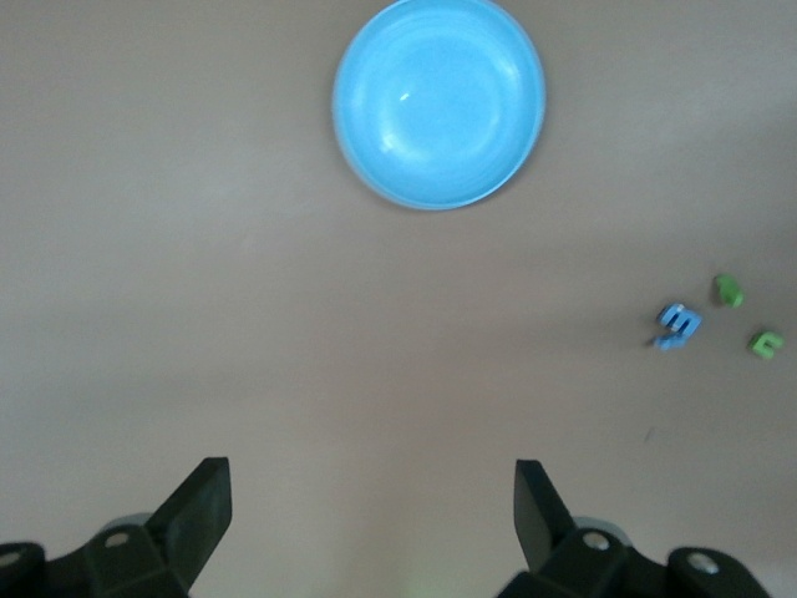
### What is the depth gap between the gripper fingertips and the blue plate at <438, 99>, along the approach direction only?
Still 33.9 cm.

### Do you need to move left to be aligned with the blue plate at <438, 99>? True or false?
False

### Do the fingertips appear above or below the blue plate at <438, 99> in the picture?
In the picture, the fingertips are below the blue plate at <438, 99>.

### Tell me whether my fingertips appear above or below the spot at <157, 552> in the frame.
The fingertips appear above the spot at <157, 552> in the frame.

